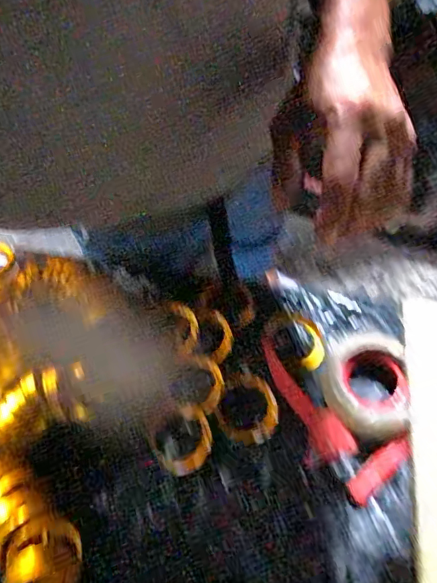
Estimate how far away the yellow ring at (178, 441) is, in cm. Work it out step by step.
Edges: (157, 460), (211, 430)
Physical size ~ 7.0 cm
Apparent size = sqrt((211 - 157)**2 + (460 - 430)**2) = 62 px
Focal length ~ 470 px
Depth = focal length * physical size / apparent size = 470 * 7.0 / 62 = 53.1 cm
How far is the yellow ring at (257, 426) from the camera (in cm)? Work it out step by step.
Edges: (247, 372), (247, 445)
Physical size ~ 8.6 cm
Apparent size = 445 - 372 = 73 px
Depth = focal length * physical size / apparent size = 470 * 8.6 / 73 = 55.4 cm
